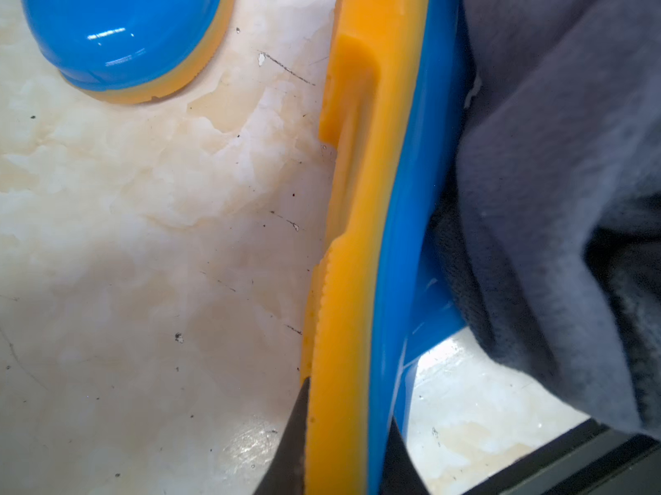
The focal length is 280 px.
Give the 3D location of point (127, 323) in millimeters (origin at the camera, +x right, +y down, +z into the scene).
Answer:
(-96, 34, 135)

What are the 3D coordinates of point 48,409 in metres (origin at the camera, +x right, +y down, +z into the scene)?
(-0.128, 0.069, 0.130)

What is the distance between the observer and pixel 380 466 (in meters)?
0.056

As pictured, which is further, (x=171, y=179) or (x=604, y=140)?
(x=171, y=179)

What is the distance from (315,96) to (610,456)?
23.3 cm

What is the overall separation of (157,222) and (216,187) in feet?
0.108

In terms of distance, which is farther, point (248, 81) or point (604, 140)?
point (248, 81)

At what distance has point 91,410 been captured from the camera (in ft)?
0.430

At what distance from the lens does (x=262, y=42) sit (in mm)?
150

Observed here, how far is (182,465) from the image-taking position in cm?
13.1

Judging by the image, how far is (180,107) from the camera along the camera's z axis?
0.475ft

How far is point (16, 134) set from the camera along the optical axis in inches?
5.50

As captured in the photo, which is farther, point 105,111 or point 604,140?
point 105,111

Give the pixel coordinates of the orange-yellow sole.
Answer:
(355, 223)

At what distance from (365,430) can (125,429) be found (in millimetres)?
135

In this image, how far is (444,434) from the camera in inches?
5.43

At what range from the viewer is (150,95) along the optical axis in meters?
0.135

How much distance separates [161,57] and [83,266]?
0.325 ft
